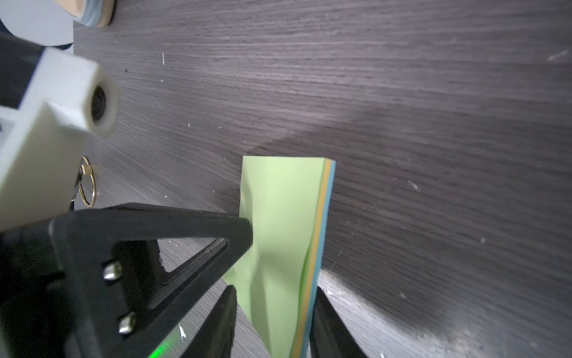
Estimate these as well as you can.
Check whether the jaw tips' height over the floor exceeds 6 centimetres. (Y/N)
N
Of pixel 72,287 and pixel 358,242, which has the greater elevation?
pixel 72,287
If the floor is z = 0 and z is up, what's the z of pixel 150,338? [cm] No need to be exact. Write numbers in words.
seven centimetres
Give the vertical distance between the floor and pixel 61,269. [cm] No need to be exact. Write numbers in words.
nine centimetres
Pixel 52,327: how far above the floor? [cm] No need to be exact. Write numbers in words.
nine centimetres
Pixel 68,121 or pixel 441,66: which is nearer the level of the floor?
pixel 441,66
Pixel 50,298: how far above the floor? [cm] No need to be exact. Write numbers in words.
nine centimetres
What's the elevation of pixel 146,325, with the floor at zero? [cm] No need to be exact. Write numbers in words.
seven centimetres
